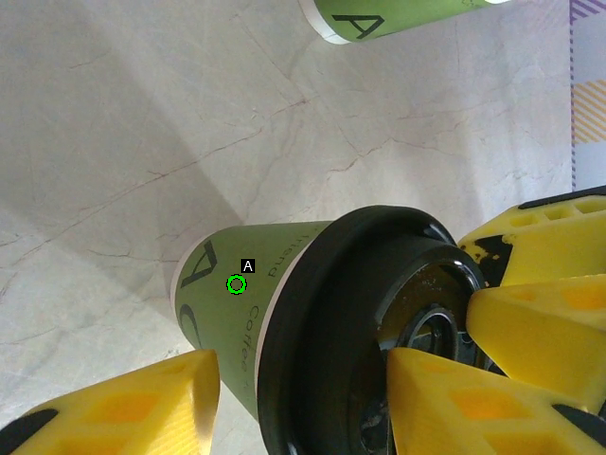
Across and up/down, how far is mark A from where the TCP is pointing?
left by 2.1cm, up by 0.0cm
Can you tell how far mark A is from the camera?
roughly 12.6cm
